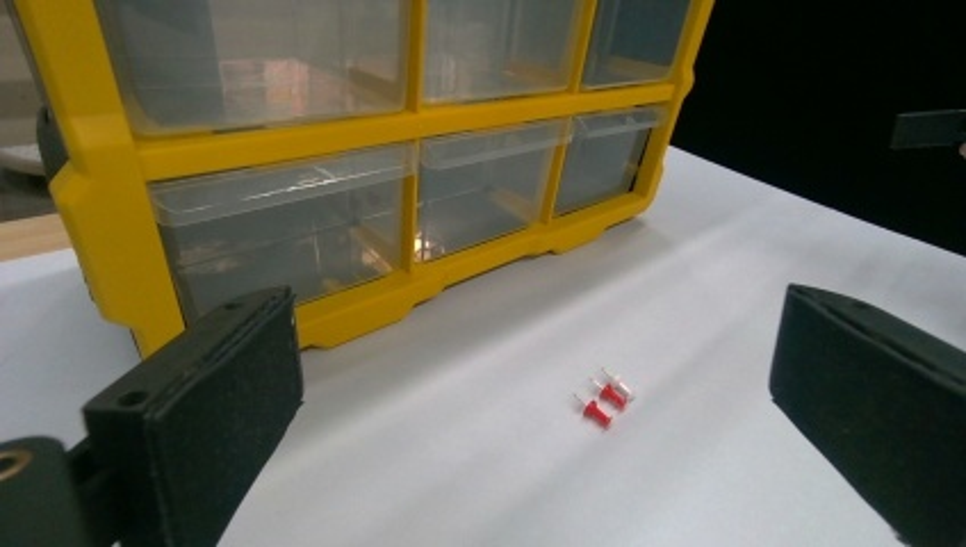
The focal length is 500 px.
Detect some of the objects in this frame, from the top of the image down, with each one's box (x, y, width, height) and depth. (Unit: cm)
- yellow storage drawer cabinet: [14, 0, 697, 356]; 23.1 cm
- red push pin: [590, 378, 37, 32]; 26.4 cm
- red push pin: [574, 394, 39, 34]; 25.4 cm

